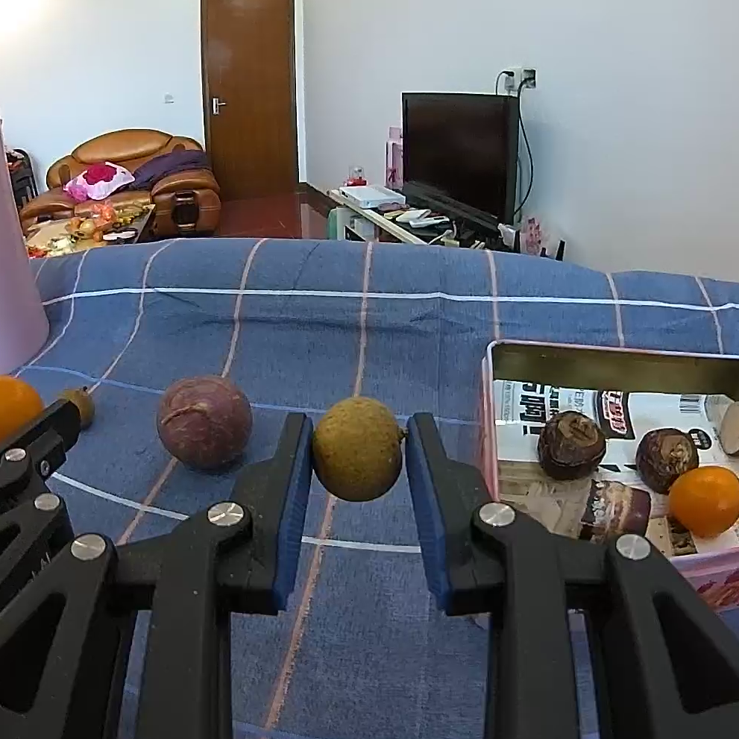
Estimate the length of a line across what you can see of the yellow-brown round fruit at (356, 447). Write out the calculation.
Actual size ~ 2.8 cm
Endpoints: (350, 502), (363, 396)
Size in pixels = sqrt((363 - 350)**2 + (502 - 396)**2) = 107 px
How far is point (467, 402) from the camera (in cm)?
27.2
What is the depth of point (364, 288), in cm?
31.8
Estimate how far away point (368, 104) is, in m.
2.734
